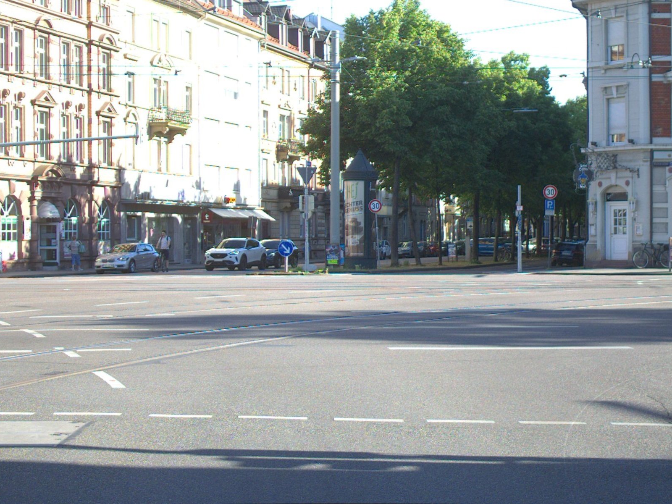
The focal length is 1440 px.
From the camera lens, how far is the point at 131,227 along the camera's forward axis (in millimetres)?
76517

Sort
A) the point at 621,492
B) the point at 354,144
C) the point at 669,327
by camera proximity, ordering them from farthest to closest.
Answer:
the point at 354,144 → the point at 669,327 → the point at 621,492

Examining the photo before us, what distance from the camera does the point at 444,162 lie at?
243 feet

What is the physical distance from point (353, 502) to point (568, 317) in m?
15.0

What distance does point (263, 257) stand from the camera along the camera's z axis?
6690 cm

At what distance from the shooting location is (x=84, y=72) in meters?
71.6

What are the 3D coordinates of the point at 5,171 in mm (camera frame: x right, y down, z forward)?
(-14550, -3535, 63260)

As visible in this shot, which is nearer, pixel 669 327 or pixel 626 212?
pixel 669 327

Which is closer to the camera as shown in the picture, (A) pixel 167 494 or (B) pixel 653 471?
(A) pixel 167 494

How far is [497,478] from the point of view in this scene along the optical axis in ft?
28.3

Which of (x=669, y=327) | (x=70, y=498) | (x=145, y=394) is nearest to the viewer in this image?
(x=70, y=498)

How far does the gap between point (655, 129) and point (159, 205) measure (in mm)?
31720

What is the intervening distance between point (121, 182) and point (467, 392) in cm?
6357

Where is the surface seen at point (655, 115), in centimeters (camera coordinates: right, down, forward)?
(1279, -544, 5754)

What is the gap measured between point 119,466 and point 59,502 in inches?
42.6

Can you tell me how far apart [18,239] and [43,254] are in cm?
214

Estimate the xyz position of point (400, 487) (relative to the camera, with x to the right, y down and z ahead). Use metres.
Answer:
(0.37, 1.35, 8.28)

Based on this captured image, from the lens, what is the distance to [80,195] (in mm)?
71127

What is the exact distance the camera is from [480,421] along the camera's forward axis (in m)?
11.0

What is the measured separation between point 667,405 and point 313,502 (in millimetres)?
5367

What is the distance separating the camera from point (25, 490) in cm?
790

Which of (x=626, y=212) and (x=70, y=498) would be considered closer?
(x=70, y=498)

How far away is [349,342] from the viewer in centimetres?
1772
